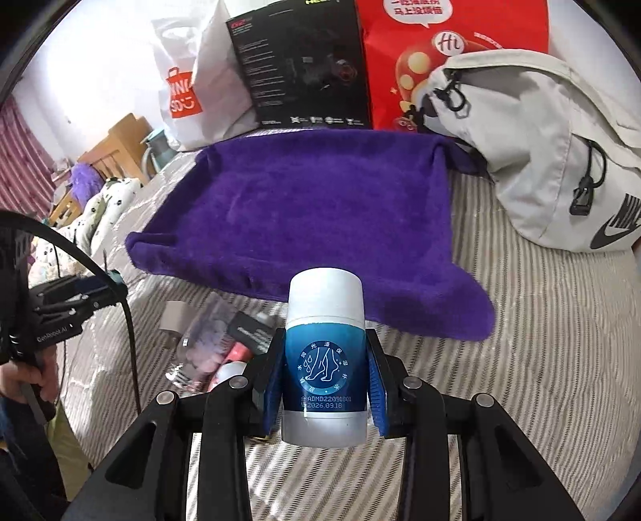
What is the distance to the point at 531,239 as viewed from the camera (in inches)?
7.11

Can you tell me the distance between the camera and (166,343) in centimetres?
19.7

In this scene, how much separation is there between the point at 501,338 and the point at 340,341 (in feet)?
0.473

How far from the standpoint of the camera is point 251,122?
385mm

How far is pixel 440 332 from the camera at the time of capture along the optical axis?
0.156m

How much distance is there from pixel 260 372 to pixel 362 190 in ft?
0.705

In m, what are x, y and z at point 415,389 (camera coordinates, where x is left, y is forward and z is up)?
(-0.031, 0.075, -0.040)

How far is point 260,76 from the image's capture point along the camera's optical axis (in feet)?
0.966

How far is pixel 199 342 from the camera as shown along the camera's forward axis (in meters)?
0.167

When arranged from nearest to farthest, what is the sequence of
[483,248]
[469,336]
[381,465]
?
[381,465], [469,336], [483,248]

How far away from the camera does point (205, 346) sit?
166mm

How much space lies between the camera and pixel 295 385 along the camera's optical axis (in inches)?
3.44

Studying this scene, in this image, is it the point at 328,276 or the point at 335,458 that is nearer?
the point at 328,276

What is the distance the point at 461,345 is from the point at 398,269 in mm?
79

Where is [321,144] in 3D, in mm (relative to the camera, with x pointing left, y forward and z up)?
(5, 285, 163)

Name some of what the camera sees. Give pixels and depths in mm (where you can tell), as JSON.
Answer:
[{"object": "blue-and-white stick container", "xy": [325, 361], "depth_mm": 88}, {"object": "grey backpack", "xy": [561, 140]}]

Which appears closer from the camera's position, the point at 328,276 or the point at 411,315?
the point at 328,276

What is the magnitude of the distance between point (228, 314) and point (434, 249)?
0.543 ft
